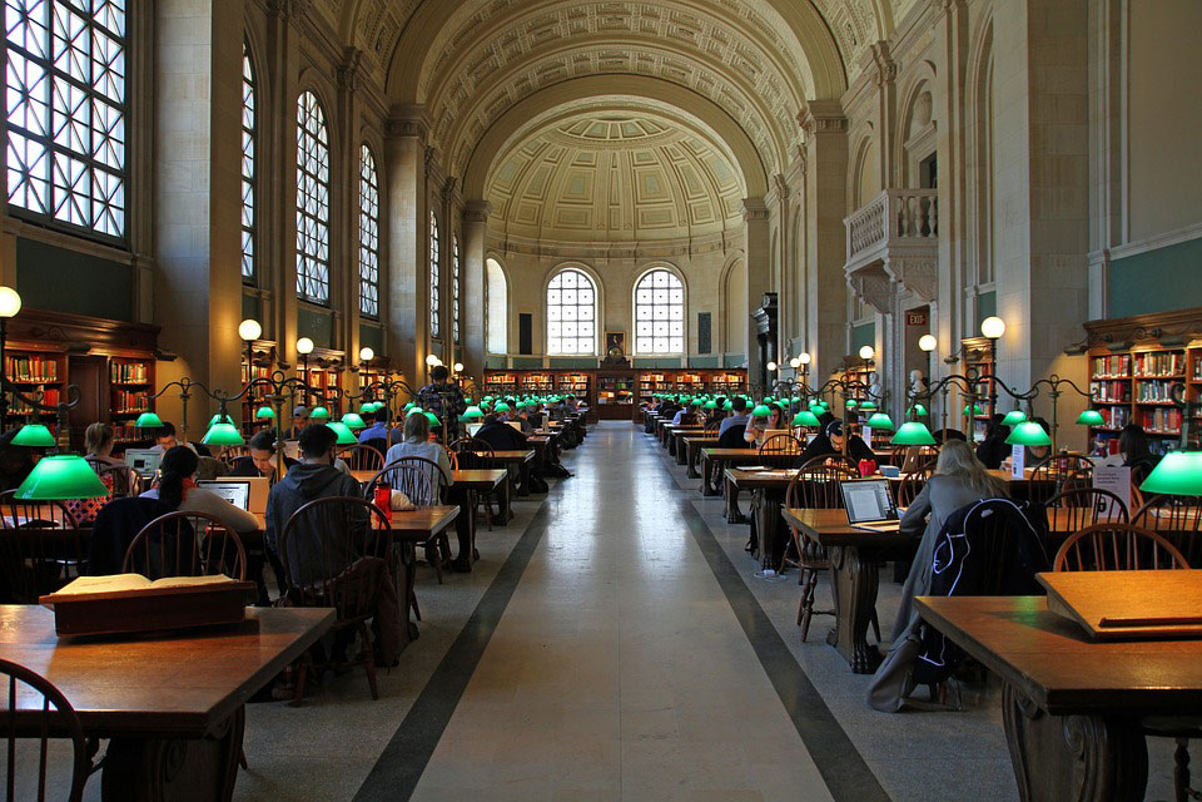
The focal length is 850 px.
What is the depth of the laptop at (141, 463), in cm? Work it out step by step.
Endpoints: (124, 459), (162, 459)
Physical span ~ 29.4 cm
Span in pixels = 162 - 124 = 38 px
Depth = focal length * physical span / span in pixels = 850 * 29.4 / 38 = 657.6 cm
